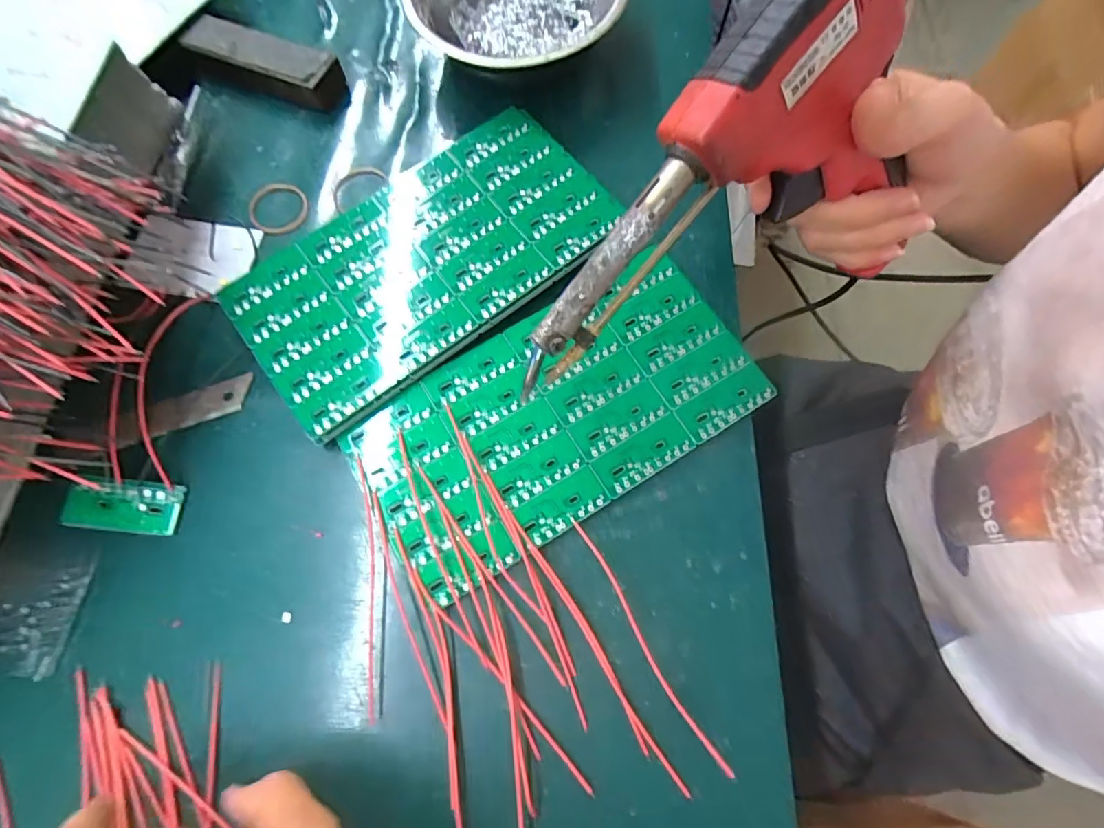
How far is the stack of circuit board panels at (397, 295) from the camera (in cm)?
27.4
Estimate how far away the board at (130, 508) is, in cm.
24.5
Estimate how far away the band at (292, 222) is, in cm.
29.9
